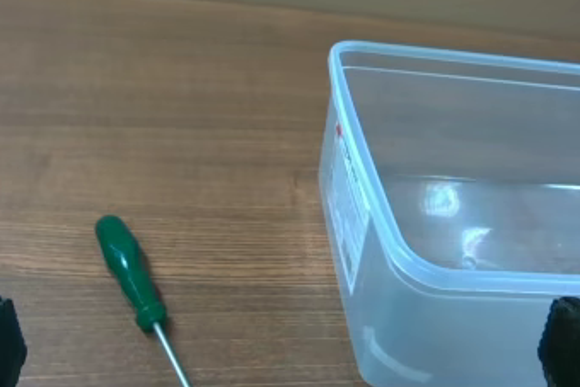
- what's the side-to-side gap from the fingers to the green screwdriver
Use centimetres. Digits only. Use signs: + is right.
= -8.4
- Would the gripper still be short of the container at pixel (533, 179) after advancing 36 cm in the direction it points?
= No
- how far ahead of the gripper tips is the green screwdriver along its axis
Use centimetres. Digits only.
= 15.7
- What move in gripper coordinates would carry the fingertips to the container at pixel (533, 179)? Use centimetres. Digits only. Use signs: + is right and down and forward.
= 17.8, 13.8, 27.5
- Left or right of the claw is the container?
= right
